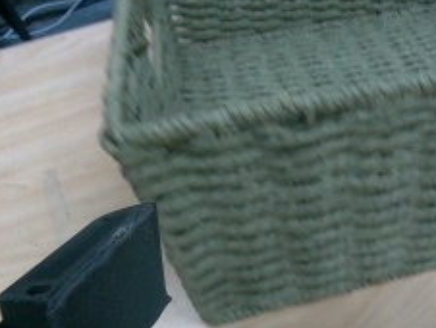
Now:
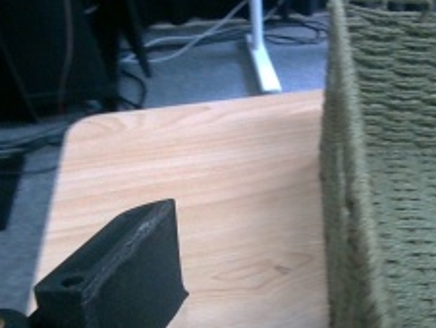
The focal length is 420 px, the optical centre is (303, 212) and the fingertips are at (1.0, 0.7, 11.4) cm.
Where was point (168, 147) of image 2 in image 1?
[30, 77]
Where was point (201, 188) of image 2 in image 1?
[67, 103]
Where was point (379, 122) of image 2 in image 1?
[216, 13]
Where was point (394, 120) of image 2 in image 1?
[227, 8]
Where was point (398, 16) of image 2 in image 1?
out of view
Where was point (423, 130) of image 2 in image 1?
[256, 14]
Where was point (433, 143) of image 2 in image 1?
[269, 26]
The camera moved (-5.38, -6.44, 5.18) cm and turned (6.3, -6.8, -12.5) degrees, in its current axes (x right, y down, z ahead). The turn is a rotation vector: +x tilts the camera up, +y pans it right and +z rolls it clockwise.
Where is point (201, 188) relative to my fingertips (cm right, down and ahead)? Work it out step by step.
Match in image 1: (67, 103)
Lens distortion: small
Corrected for the turn = (67, 103) rotated by (-6.3, 6.8, 12.5) degrees = (155, 116)
Disparity in y = 116 - 188 = -72 px
Pixels from centre = 116 - 212 = -96 px
Depth = (focal length * move down - pixels from centre * move ahead) / disparity = (420 * (-6.44) - (-96) * 5.18) / (-72) = (-2704.8 - (-497.28)) / (-72) = -2207.52 / (-72) = 30.7 cm
Right of the camera = (x - centre x) * depth / focal length = (201 - 303) * 30.7 / 420 = -7.5 cm
Down from the camera = (y - centre y) * depth / focal length = (188 - 212) * 30.7 / 420 = -1.8 cm
Offset = (right, down, depth) - fingertips = (-7.5, -1.8, 30.7) - (1.0, 0.7, 11.4) = (-8.5, -2.5, 19.3) cm
Between the fingers? no
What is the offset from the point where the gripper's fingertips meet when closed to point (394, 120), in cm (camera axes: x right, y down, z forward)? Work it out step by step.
Match in image 1: (227, 8)
Lens distortion: small
Corrected for the turn = (227, 8) rotated by (-6.3, 6.8, 12.5) degrees = (318, 58)
Disparity in x = 318 - 394 = -76 px
Pixels from centre = 318 - 303 = 15 px
Depth = (focal length * move right - pixels from centre * move ahead) / disparity = (420 * (-5.38) - 15 * 5.18) / (-76) = (-2259.6 - 77.7) / (-76) = -2337.3 / (-76) = 30.8 cm
Right of the camera = (x - centre x) * depth / focal length = (394 - 303) * 30.8 / 420 = 6.7 cm
Down from the camera = (y - centre y) * depth / focal length = (120 - 212) * 30.8 / 420 = -6.7 cm
Offset = (right, down, depth) - fingertips = (6.7, -6.7, 30.8) - (1.0, 0.7, 11.4) = (5.7, -7.4, 19.4) cm
Between the fingers? no
